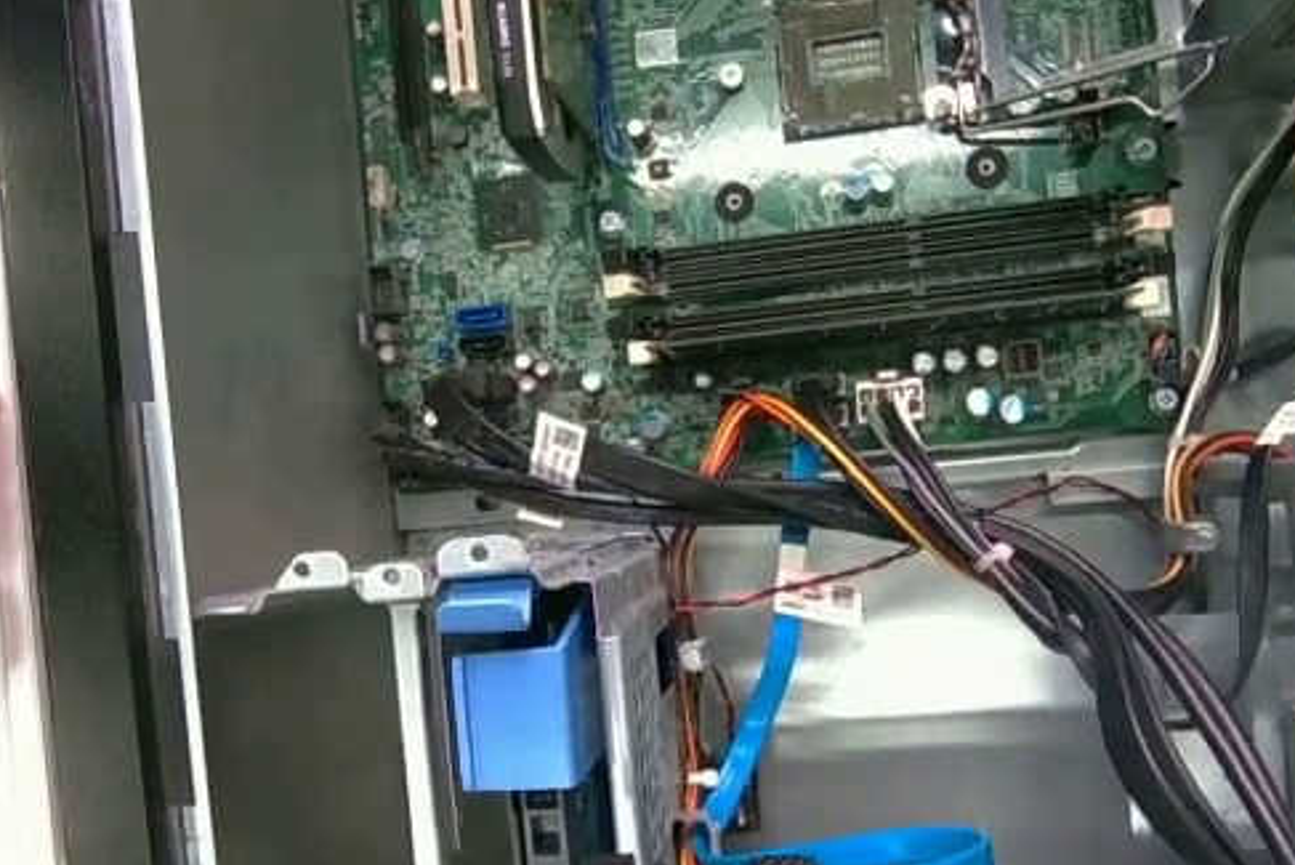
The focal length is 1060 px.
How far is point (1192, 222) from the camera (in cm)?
30.7
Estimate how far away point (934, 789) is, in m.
0.336
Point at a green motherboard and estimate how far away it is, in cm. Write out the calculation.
Position in the image: (743, 195)
Opposite edges: (365, 160), (1167, 136)
Size in the image = √((1167 − 365)² + (160 − 136)²) = 802 px
True size ≈ 24.5 cm
Distance from the camera = focal length × true size ÷ size in the image = 1060 × 24.5 ÷ 802 = 32.4 cm
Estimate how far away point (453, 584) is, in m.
0.200
